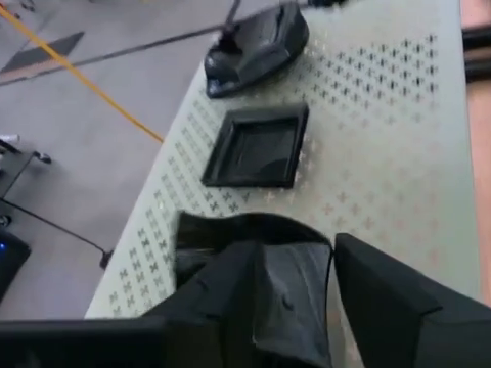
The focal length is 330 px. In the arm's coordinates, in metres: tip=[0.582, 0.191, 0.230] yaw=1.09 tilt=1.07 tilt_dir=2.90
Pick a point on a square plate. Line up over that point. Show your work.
Square plate: pixel (259, 148)
Spot straight below the gripper: (292, 245)
Gap right in the image ~ -0.034 m
Gap up in the image ~ 0.102 m
Image right, in the arm's axes = (cos(yaw), sin(yaw)) = (cos(1.09), sin(1.09)) = (0.462, 0.887)
Image up, in the arm's axes = (-sin(yaw), cos(yaw)) = (-0.887, 0.462)
Move = gap right * image right + gap up * image up = -0.034 * (0.462, 0.887) + 0.102 * (-0.887, 0.462) = (-0.106, 0.017) m
Target = tip + move = (0.582, 0.191) + (-0.106, 0.017) = (0.476, 0.208) m
Distance to move = sqrt((-0.106)**2 + 0.017**2) = 0.107 m
Lined up before the move (within 0.02 m)? 0.107 >= 0.02, so no
